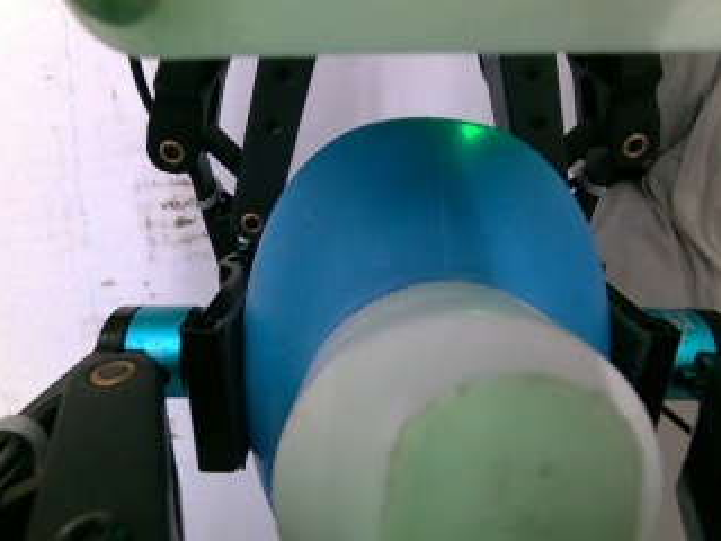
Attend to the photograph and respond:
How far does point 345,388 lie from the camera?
56mm

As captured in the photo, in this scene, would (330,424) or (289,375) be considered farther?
(289,375)

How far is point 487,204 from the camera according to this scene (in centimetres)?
7.3

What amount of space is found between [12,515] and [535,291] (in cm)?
7.9

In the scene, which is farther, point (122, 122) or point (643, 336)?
point (122, 122)

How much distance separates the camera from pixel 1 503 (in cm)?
6.4

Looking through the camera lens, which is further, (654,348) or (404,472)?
(654,348)

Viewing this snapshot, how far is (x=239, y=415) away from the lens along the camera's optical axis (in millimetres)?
86

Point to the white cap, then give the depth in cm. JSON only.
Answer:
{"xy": [472, 440], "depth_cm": 5.3}

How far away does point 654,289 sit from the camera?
0.413 metres

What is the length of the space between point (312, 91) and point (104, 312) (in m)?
0.185

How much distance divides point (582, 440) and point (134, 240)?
295 mm

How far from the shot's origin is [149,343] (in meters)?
0.085

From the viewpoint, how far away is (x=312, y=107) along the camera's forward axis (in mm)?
288

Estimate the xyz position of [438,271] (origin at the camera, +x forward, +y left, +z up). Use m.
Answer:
(0.070, -0.011, 0.000)

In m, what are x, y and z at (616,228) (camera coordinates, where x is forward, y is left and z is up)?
(0.446, -0.235, 0.038)

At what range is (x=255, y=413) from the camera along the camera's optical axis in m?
0.084

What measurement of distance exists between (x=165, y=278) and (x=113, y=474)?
26.2cm
